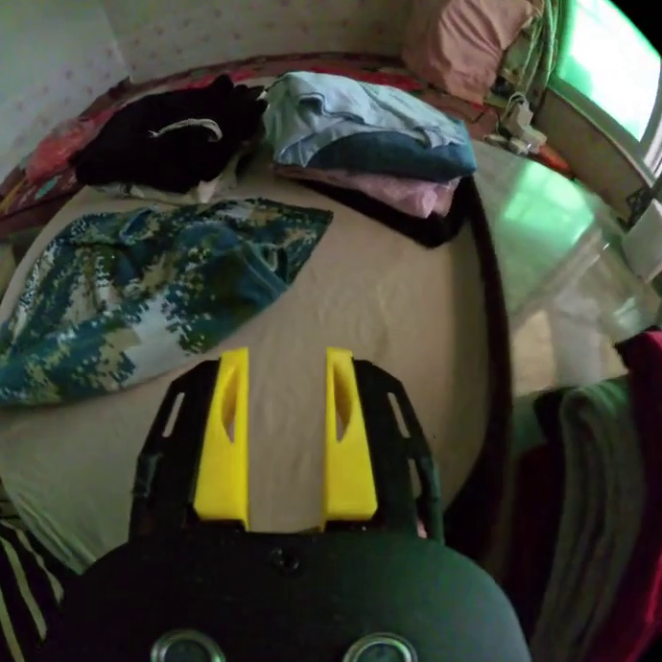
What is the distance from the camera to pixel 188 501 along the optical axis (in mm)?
52

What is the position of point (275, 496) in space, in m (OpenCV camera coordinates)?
(-0.050, 0.164, 0.231)

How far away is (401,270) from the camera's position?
13.68 inches

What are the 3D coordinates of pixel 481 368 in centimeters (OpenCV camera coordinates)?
(18.0, 4.1, 29.6)

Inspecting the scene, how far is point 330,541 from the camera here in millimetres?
45

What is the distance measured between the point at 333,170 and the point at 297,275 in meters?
0.191

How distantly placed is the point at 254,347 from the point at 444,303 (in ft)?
0.785

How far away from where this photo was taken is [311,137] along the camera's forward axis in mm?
311

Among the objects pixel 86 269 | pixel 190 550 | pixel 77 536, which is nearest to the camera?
pixel 190 550

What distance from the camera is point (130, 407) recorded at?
253 millimetres

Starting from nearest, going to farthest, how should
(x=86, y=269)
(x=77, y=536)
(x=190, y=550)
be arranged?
(x=190, y=550) → (x=77, y=536) → (x=86, y=269)

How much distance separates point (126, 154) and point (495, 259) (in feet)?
2.057

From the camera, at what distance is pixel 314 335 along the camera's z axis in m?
0.303

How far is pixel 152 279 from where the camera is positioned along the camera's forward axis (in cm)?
33.6

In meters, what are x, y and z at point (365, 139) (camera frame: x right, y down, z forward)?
(0.055, -0.255, 0.314)

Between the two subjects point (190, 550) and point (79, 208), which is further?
point (79, 208)

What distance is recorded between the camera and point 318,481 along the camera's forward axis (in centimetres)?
24.3

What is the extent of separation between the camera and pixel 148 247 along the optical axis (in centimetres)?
36.0

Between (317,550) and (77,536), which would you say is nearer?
(317,550)

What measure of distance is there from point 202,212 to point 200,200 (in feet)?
0.090

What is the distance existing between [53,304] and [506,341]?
703 millimetres

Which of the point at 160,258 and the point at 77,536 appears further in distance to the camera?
the point at 160,258

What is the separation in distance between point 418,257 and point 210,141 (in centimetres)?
37.0
